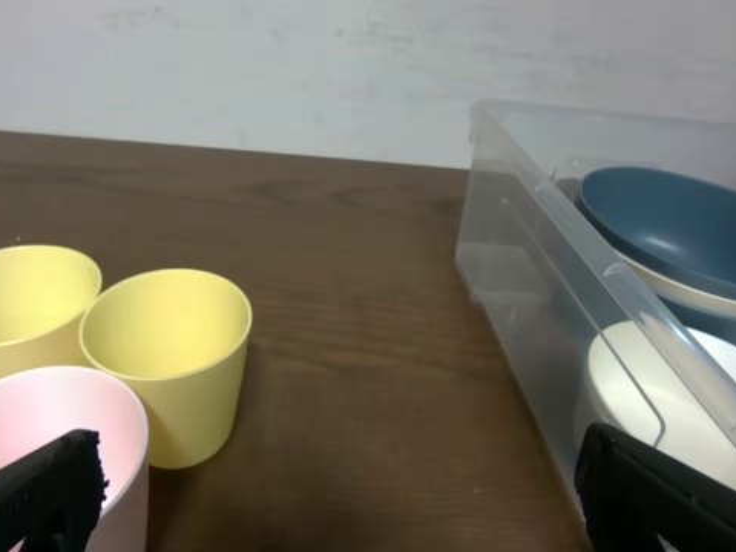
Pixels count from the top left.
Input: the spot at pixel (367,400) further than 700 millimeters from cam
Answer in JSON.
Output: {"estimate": false}
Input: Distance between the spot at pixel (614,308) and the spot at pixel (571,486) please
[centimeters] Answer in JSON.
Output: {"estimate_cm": 15.9}
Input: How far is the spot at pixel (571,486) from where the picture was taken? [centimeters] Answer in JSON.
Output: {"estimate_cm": 8.8}
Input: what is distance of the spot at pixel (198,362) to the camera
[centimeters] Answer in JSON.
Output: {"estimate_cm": 28.1}
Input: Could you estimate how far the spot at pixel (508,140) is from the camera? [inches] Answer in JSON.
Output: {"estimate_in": 13.1}
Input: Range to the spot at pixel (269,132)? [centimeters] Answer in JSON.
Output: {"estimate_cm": 58.2}
